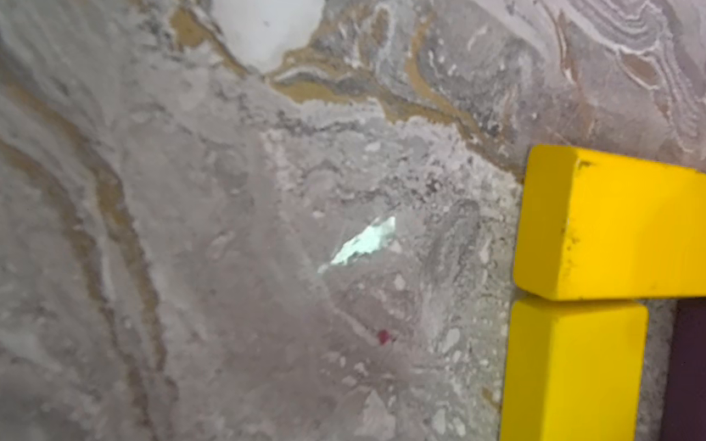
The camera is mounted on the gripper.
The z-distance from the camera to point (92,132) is 9.1cm.
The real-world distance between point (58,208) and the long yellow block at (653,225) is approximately 11.2cm.
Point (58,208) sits 9.0cm from the camera.
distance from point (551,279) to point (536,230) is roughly 1.1cm
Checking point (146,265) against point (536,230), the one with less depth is point (146,265).
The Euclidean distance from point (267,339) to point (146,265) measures 2.3cm.
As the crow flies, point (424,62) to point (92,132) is 5.6cm.
